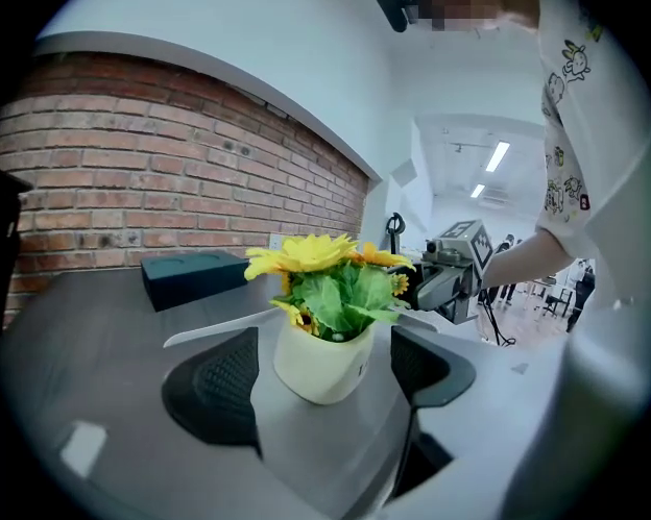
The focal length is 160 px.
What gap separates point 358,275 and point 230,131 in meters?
0.666

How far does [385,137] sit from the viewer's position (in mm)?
1086

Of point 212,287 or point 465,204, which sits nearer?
point 212,287

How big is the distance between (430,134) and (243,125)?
334.0cm

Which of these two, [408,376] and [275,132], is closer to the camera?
[408,376]

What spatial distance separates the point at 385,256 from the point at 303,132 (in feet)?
2.707

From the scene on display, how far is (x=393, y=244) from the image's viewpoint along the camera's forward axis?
113.9cm

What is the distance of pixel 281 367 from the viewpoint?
0.149 metres

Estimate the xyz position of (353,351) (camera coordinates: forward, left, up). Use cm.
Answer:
(13.4, -2.5, -8.5)

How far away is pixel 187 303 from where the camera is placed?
0.841 feet

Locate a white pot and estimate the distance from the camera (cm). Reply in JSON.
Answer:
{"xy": [322, 361], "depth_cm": 12.6}

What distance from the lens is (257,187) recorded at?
575mm

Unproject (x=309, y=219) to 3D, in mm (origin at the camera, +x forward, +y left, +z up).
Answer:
(849, 89, 225)

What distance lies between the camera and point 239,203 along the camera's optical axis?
54.0 centimetres

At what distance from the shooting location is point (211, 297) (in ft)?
0.997

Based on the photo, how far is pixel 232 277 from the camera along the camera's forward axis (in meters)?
0.357

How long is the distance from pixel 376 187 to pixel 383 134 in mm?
456

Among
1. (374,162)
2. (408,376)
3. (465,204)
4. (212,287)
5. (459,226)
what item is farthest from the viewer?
(465,204)
